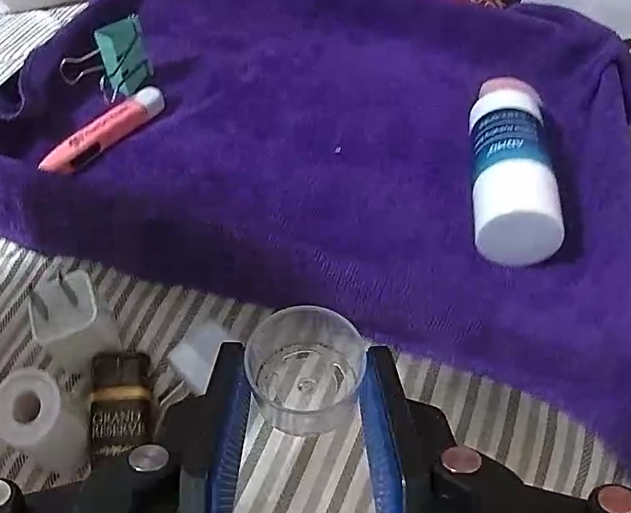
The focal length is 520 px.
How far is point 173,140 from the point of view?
256 mm

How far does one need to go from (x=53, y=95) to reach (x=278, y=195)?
15.8 centimetres

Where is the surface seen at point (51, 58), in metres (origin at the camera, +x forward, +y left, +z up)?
(0.268, 0.159, 0.118)

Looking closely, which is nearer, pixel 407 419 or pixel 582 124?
pixel 407 419

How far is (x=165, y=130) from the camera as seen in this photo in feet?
0.857

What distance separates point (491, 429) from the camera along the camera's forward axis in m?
0.168

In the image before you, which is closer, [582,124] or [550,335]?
[550,335]

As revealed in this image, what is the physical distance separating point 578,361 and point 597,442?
3.9 centimetres

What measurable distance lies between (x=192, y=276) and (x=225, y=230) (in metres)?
0.034

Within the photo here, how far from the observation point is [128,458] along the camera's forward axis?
80 millimetres

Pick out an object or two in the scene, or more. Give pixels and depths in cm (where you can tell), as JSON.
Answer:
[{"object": "white plug adapter", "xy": [62, 318], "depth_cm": 17.1}, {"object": "white tape roll", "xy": [33, 411], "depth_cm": 15.4}, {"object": "clip", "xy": [122, 56], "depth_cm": 26.6}, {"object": "small clear plastic cup", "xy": [305, 368]}, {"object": "bottle", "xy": [514, 178], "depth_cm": 18.7}, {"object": "highlighter", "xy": [105, 132], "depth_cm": 24.9}]

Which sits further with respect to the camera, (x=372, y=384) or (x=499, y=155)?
(x=499, y=155)

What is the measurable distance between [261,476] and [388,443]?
0.090 meters

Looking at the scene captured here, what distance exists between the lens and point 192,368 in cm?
16.5

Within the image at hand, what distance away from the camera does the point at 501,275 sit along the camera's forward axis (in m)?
0.201

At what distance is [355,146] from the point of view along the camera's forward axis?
0.248m

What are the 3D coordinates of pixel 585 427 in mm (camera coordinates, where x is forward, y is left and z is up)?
(163, -98, -63)

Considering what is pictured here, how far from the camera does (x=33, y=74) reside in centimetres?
25.9
